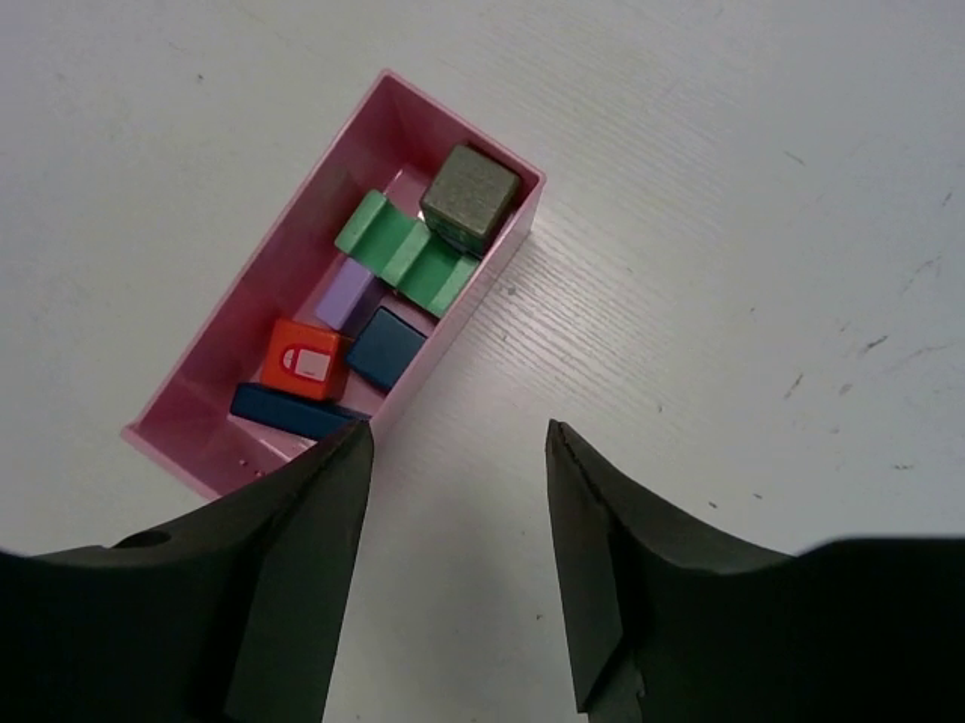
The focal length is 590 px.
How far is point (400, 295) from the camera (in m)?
0.28
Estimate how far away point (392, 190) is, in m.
0.29
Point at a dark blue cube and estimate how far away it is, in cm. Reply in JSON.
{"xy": [386, 345], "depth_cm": 25.3}
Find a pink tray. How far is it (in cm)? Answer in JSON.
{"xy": [397, 139], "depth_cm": 25.7}
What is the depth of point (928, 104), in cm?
28.4
